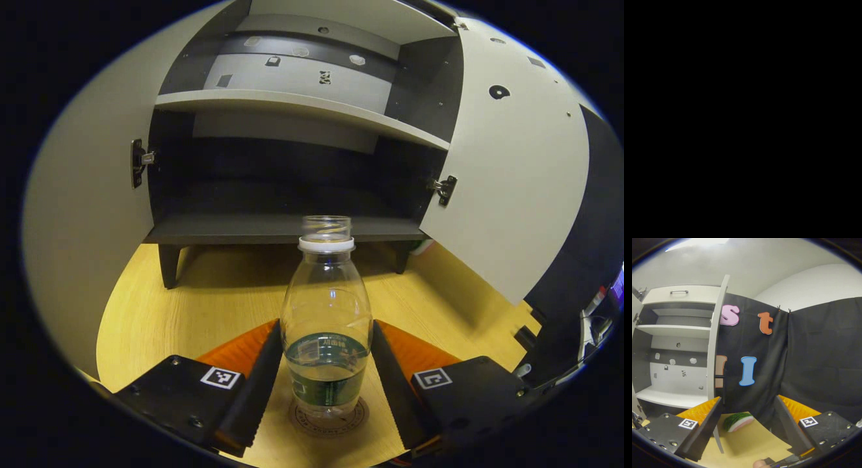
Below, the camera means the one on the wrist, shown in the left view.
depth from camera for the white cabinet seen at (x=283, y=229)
0.258 m
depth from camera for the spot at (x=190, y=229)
0.229 m
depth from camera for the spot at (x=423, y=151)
0.322 m
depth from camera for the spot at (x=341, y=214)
0.326 m
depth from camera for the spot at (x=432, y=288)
0.352 m
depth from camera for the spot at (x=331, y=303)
0.107 m
